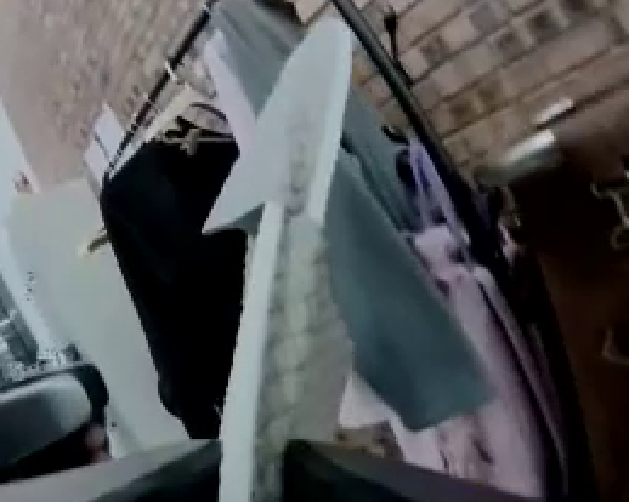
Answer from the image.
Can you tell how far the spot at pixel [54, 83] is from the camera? 148.9 cm.
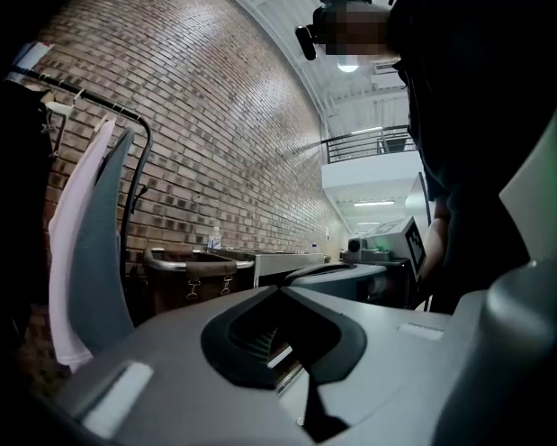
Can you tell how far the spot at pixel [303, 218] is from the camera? 205.9 cm.
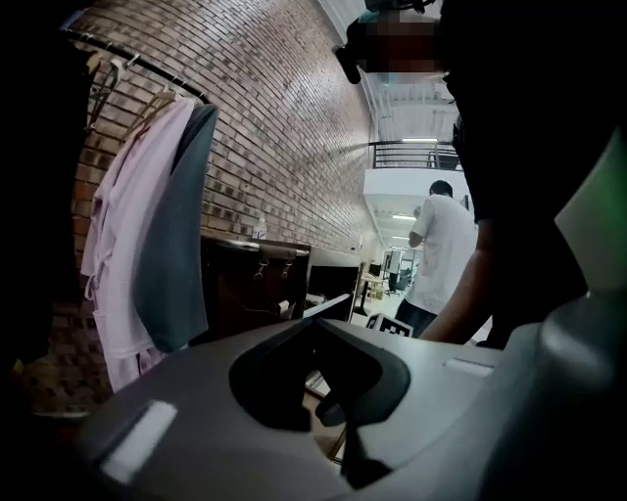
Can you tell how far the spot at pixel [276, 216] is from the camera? 102.2 cm.
